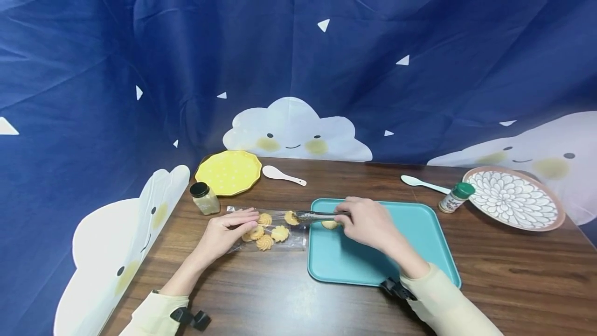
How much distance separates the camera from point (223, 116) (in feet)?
2.048

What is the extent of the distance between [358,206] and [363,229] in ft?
0.161

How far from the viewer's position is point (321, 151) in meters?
0.694

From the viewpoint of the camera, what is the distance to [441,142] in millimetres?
564

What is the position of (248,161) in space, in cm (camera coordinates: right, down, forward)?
(-14.6, -2.3, 73.4)

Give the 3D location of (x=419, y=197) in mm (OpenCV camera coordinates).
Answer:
(344, 89, 607)

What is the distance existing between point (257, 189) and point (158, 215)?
0.261 meters

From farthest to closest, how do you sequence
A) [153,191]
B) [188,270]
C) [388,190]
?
[388,190] > [153,191] > [188,270]

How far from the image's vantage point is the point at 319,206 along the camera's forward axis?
0.590 metres

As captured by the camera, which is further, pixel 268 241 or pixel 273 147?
pixel 273 147

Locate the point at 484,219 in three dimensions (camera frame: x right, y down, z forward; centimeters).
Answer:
(47.8, 14.4, 55.6)

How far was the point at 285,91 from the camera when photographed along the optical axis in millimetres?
533

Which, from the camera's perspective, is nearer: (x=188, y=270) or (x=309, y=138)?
(x=188, y=270)

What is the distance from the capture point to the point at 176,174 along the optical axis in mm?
610

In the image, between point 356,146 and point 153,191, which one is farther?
point 356,146

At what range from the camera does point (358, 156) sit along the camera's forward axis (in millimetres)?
685

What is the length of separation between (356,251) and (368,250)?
26mm

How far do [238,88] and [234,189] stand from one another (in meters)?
0.310

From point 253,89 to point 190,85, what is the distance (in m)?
0.152

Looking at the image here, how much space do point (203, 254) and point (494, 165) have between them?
79.9cm

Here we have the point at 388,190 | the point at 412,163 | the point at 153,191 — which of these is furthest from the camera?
the point at 412,163

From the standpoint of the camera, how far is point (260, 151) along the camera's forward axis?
73.9 cm

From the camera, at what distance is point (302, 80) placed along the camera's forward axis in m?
0.502
